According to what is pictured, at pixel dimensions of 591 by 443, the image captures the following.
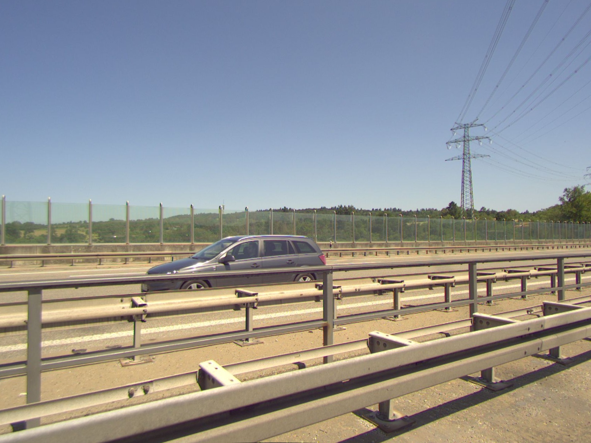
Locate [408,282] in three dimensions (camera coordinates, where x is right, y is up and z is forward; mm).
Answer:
(1833, -964, 6026)

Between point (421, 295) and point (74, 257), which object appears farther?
point (74, 257)

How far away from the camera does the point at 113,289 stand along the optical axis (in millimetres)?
9841

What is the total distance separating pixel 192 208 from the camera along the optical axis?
23766mm

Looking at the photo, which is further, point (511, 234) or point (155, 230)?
point (511, 234)

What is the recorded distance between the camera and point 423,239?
3642 cm

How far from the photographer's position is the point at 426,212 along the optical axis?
37.1 metres

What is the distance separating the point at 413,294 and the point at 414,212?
28.3 m

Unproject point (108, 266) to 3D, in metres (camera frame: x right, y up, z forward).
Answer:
(-9.74, -2.23, 18.42)

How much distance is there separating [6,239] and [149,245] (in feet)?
23.4

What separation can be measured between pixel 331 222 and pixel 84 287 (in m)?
22.0

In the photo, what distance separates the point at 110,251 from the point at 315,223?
600 inches

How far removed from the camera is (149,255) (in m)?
21.9

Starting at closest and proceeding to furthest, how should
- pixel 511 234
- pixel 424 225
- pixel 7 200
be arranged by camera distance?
pixel 7 200, pixel 424 225, pixel 511 234

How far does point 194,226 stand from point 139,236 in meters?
3.42

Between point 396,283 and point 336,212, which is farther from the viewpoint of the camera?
point 336,212

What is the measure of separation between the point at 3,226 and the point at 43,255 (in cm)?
256

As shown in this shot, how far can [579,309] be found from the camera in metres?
6.55

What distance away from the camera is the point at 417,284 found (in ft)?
22.6

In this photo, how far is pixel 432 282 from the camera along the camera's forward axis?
23.3 ft

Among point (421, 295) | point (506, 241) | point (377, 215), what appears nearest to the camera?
point (421, 295)

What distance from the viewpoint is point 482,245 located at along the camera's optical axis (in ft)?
138

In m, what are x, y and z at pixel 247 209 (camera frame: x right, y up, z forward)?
(-3.44, 0.82, 25.81)
